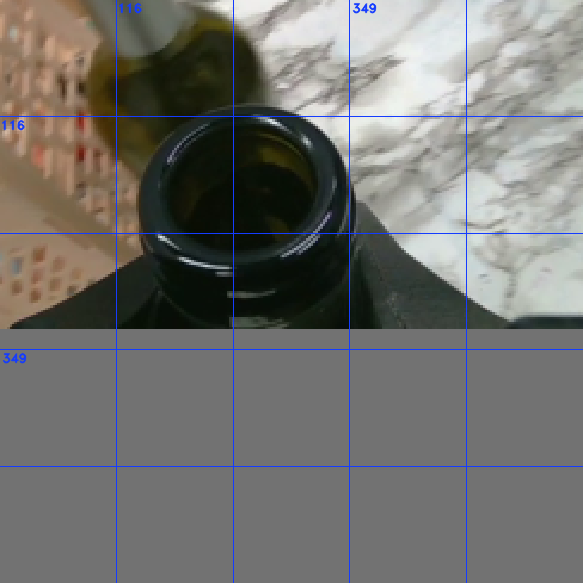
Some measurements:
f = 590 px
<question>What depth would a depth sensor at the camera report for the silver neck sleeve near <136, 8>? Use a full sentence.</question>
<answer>The estimated depth of the silver neck sleeve near <136, 8> from the camera is 181 mm.</answer>
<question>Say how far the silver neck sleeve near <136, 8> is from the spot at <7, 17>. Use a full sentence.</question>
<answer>The silver neck sleeve near <136, 8> and the spot at <7, 17> sit about 81 mm from each other.</answer>
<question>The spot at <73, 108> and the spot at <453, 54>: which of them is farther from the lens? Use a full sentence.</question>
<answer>Of the spot at <73, 108> and the spot at <453, 54>, the more distant from the viewpoint is the spot at <453, 54>.</answer>
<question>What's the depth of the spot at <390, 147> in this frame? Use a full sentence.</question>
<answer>The camera sees the spot at <390, 147> at a depth of 415 mm.</answer>
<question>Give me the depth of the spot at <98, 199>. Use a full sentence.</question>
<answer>Measured from the camera, the spot at <98, 199> is 279 mm away.</answer>
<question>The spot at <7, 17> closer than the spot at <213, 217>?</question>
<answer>no</answer>
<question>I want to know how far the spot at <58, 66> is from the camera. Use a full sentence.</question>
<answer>The depth of the spot at <58, 66> is 267 mm.</answer>
